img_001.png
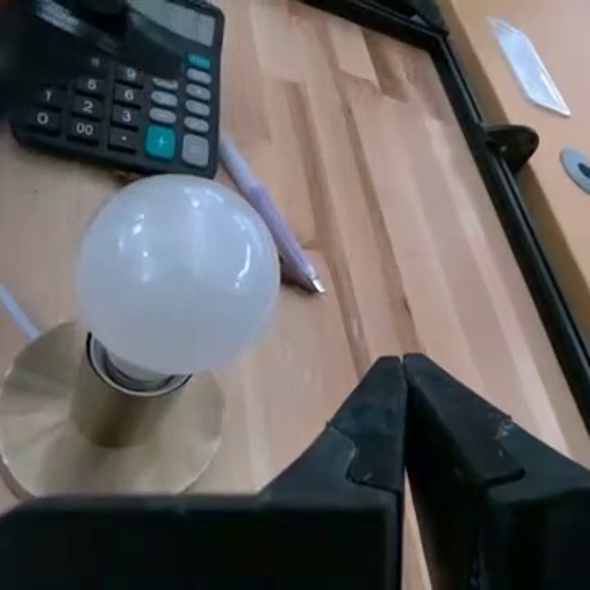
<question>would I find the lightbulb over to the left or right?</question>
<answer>Left.</answer>
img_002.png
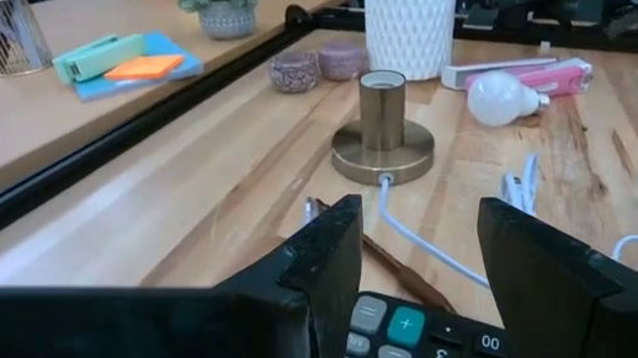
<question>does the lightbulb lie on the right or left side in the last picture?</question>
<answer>Right.</answer>
